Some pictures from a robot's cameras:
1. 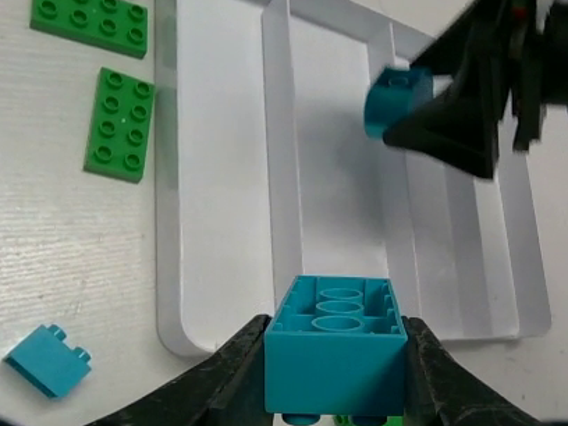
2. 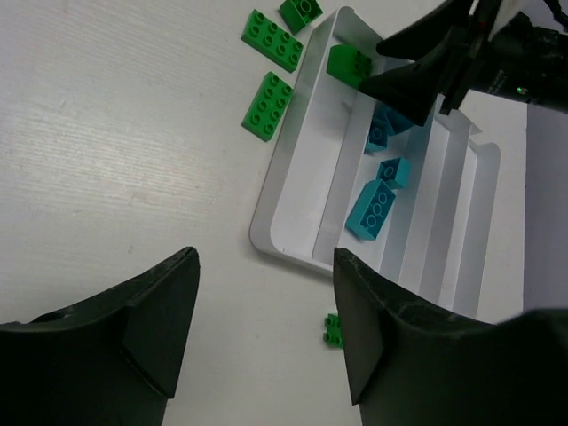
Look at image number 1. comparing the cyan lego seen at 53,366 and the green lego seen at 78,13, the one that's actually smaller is the cyan lego.
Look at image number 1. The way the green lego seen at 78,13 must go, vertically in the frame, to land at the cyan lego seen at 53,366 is down.
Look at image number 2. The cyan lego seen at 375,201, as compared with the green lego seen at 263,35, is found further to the right in the image.
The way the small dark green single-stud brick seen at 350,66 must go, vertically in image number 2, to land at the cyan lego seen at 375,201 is down.
